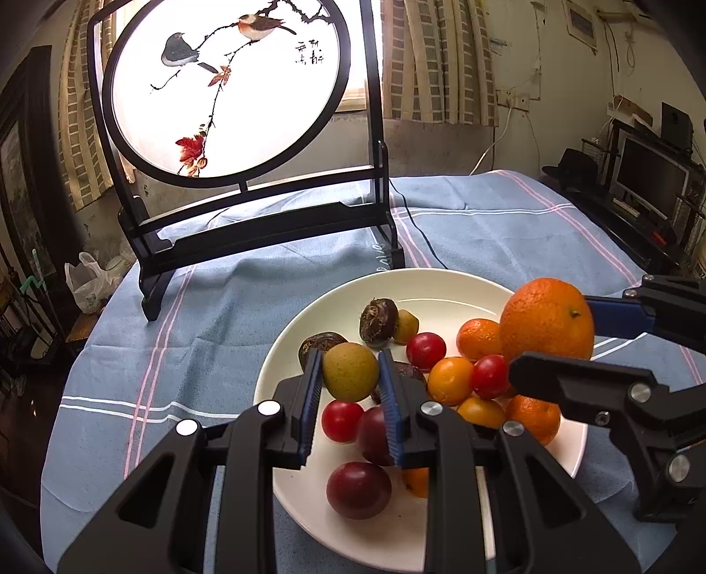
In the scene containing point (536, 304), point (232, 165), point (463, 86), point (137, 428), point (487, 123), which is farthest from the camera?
point (487, 123)

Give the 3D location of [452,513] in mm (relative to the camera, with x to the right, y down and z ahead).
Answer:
(22, 47, 39)

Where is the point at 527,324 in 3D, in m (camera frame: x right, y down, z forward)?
(0.061, 0.012, 0.078)

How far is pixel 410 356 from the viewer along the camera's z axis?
0.202 meters

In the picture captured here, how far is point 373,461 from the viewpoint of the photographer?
13.4 centimetres

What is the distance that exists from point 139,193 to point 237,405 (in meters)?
1.164

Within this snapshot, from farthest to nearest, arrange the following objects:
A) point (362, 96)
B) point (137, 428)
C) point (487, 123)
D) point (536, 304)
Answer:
point (362, 96) > point (487, 123) > point (137, 428) > point (536, 304)

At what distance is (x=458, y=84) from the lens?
64.4 cm

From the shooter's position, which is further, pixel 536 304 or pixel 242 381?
pixel 242 381

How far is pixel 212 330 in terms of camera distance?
0.260m

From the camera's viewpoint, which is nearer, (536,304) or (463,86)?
(536,304)

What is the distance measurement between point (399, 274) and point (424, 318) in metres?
0.049

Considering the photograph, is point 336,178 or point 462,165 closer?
point 336,178

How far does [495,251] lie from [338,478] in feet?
1.107

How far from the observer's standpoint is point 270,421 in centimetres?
7.1

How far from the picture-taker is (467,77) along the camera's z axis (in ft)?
2.035

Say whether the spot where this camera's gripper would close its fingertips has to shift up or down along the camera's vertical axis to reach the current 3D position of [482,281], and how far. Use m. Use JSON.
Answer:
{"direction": "up", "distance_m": 0.044}

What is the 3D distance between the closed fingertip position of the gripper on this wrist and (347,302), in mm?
122

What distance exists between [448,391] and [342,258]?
0.753 feet

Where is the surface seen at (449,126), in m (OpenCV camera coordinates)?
(0.394, -0.639, 0.870)

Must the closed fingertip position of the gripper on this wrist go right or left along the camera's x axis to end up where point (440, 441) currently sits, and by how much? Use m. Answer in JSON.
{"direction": "right", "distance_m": 0.024}

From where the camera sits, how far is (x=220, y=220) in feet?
1.515

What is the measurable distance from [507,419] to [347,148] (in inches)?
39.05

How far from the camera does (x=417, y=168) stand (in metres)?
0.989

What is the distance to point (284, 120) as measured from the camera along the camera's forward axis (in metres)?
0.260

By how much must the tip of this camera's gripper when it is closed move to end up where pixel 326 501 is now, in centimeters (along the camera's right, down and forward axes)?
(-1.4, 9.9, 0.4)

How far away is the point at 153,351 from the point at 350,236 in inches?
12.07
